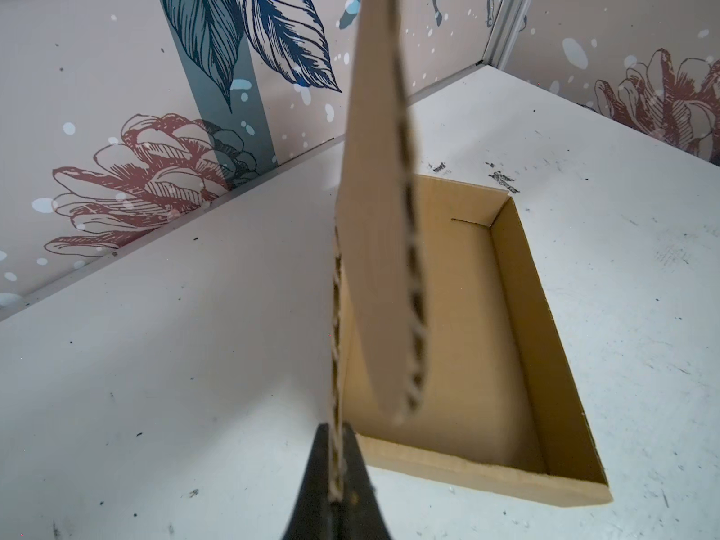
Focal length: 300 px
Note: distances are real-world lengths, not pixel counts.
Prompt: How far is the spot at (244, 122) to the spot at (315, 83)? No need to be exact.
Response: approximately 12 cm

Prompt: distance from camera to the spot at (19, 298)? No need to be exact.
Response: approximately 32 cm

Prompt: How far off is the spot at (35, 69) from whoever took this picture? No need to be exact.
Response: approximately 24 cm

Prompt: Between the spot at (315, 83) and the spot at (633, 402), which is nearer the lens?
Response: the spot at (633, 402)

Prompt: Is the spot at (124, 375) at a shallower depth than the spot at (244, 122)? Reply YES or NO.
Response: YES

